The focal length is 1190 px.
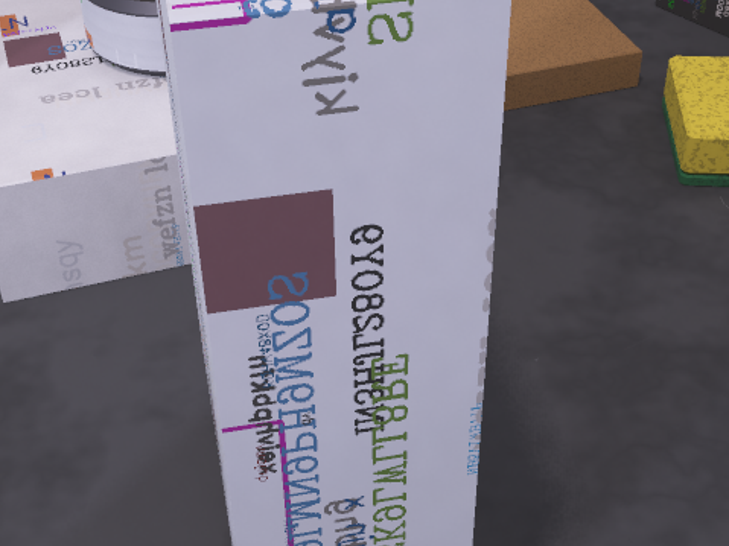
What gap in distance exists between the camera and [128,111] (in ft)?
1.628

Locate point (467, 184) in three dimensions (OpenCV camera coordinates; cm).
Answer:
(2.0, -1.7, 23.1)

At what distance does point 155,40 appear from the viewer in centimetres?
50.3

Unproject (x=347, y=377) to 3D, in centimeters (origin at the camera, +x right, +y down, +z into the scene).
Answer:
(-0.4, 2.3, 25.7)

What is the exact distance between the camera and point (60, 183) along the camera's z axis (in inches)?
18.23

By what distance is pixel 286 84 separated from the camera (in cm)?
21.0

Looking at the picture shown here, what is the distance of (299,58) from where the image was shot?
0.679 feet

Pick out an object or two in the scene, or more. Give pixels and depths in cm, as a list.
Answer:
- box (335,241): 23.3 cm

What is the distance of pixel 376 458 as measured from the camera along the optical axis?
0.275 meters

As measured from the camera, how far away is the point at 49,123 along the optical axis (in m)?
0.489

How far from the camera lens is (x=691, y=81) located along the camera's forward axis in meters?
0.567

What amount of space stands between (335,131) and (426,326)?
0.177 ft
